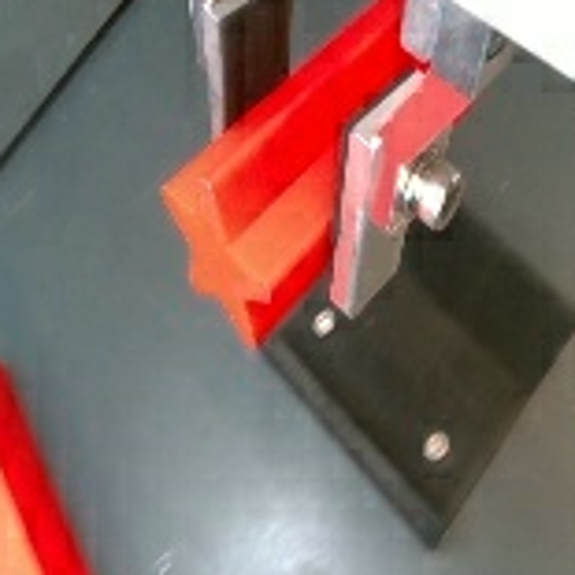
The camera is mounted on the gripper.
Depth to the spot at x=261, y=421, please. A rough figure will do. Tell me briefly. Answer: The z-distance from the camera to the spot at x=261, y=421 is 0.32 m.
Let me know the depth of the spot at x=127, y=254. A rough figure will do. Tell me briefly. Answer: The distance from the camera to the spot at x=127, y=254 is 0.36 m.
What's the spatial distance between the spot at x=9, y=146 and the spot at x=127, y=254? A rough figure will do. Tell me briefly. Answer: The spot at x=127, y=254 lies at a distance from the spot at x=9, y=146 of about 0.11 m.
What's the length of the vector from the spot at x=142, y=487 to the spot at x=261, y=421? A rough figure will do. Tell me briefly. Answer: From the spot at x=142, y=487 to the spot at x=261, y=421 it is 0.07 m.
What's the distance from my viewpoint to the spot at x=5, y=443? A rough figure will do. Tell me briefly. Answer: The spot at x=5, y=443 sits 0.30 m from the camera.
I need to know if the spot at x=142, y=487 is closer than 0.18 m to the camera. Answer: No
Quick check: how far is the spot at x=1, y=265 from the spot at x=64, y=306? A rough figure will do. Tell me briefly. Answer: The 3D distance between the spot at x=1, y=265 and the spot at x=64, y=306 comes to 0.06 m.
